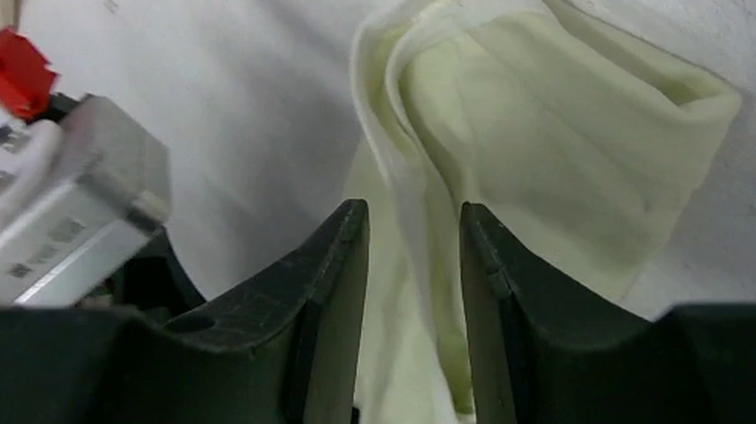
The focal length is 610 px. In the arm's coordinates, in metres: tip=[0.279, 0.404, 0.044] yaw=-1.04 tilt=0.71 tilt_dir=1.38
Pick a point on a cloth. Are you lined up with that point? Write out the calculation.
Cloth: at (501, 97)
Where the gripper would land if lowered vertically: (446, 166)
Gap right in the image ~ 0.013 m
Gap up in the image ~ 0.022 m
Image right, in the arm's axes = (cos(yaw), sin(yaw)) = (cos(-1.04), sin(-1.04)) = (0.506, -0.862)
Image up, in the arm's axes = (-sin(yaw), cos(yaw)) = (0.862, 0.506)
Move = gap right * image right + gap up * image up = 0.013 * (0.506, -0.862) + 0.022 * (0.862, 0.506) = (0.026, 0.000) m
Target = tip + move = (0.279, 0.404) + (0.026, 0.000) = (0.305, 0.404) m
Length of the move = sqrt(0.026**2 + 0.000**2) = 0.026 m
Lined up (within 0.02 m)? 0.026 >= 0.02, so no
